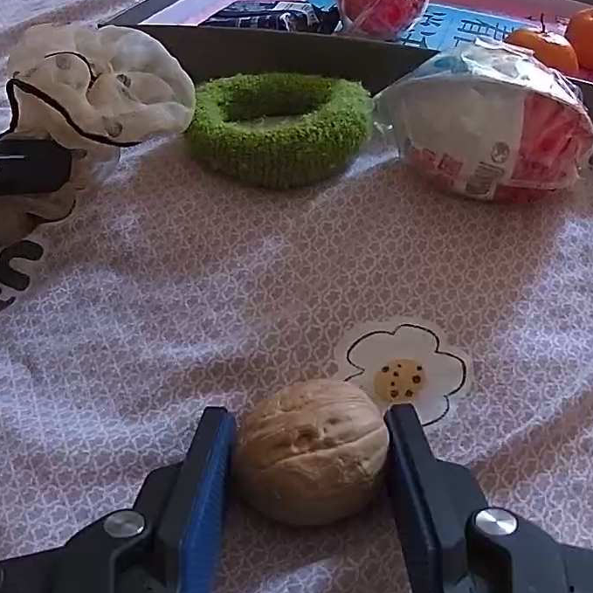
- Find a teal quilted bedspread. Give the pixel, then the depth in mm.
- This image doesn't seem to have a teal quilted bedspread in it.
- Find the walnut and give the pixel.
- (313,464)
